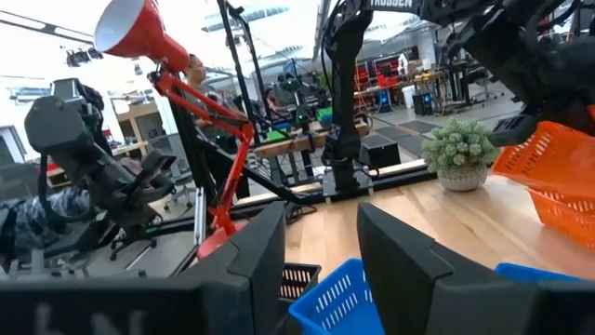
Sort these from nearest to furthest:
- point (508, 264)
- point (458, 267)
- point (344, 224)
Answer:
1. point (458, 267)
2. point (508, 264)
3. point (344, 224)

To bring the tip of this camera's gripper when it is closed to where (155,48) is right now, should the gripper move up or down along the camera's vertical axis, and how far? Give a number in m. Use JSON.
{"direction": "up", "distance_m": 0.217}

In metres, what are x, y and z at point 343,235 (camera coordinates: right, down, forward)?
(0.094, 0.134, 0.593)

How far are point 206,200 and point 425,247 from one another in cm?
79.6

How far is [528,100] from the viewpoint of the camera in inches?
14.96

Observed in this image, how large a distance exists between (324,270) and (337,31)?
43.5 cm

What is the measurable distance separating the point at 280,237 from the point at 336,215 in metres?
0.637

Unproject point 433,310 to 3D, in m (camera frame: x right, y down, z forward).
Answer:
(0.027, 0.028, 0.059)

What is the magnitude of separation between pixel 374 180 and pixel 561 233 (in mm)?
434

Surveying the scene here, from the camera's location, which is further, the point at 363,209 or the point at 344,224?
the point at 344,224

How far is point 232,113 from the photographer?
70.8 cm

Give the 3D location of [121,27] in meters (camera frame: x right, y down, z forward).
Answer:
(-0.269, -0.216, 0.462)

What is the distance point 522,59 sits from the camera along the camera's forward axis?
0.361 m

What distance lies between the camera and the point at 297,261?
0.538 meters

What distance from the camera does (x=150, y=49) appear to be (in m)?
0.494

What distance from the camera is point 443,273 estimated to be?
60mm

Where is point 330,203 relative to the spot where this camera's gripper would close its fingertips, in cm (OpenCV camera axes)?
(8.0, 7.5, 68.3)

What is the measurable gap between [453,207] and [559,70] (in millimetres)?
324

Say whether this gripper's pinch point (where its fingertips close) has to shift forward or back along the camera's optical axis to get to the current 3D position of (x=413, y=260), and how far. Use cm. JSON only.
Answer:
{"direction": "back", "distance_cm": 4.3}

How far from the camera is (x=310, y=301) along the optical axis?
33.8 centimetres

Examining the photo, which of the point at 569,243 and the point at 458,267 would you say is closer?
the point at 458,267

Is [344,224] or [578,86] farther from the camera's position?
[344,224]

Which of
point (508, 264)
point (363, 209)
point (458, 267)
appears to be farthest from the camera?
point (508, 264)

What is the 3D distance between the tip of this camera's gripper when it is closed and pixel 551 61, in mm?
394

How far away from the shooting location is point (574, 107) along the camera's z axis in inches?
14.56

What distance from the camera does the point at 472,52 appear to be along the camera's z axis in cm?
38.3

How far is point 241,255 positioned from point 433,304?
0.040 m
